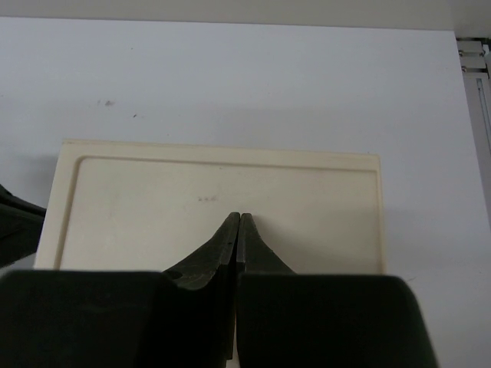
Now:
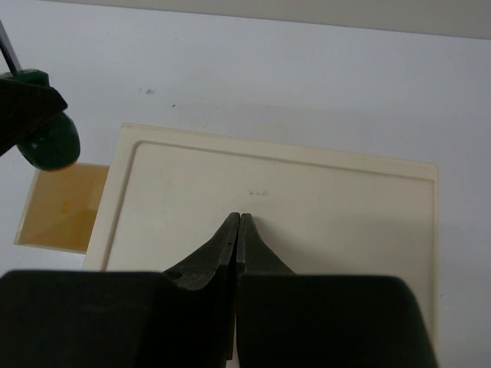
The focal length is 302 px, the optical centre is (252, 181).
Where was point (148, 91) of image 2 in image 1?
[107, 103]
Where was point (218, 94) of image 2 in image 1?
[178, 101]
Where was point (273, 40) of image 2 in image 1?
[229, 43]
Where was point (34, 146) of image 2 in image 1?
moved
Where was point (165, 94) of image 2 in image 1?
[124, 105]
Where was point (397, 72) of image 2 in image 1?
[352, 67]
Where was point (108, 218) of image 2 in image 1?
[54, 239]
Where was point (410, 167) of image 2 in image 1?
[353, 159]
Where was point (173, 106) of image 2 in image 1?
[133, 116]
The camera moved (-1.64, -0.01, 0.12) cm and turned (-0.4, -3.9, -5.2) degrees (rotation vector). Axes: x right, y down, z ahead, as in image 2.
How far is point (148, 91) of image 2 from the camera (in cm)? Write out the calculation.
Same point in image 1: (107, 103)
Lens distortion: small
Without the rotation = (107, 103) rotated by (0.4, 3.9, 5.2) degrees = (139, 91)
Disparity in x = 139 - 148 = -9 px, too small to triangulate
Depth by eye ≈ 43.8 cm
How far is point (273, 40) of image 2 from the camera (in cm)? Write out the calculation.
Same point in image 1: (229, 43)
Lens distortion: small
Without the rotation = (229, 43) rotated by (0.4, 3.9, 5.2) degrees = (262, 40)
Disparity in x = 262 - 273 = -11 px
Pixels from centre = 262 - 252 = 10 px
Depth = (focal length * move right - pixels from centre * move ahead) / disparity = (302 * (-1.64) - 10 * 0.12) / (-11) = (-495.28 - 1.2) / (-11) = -496.48 / (-11) = 45.1 cm
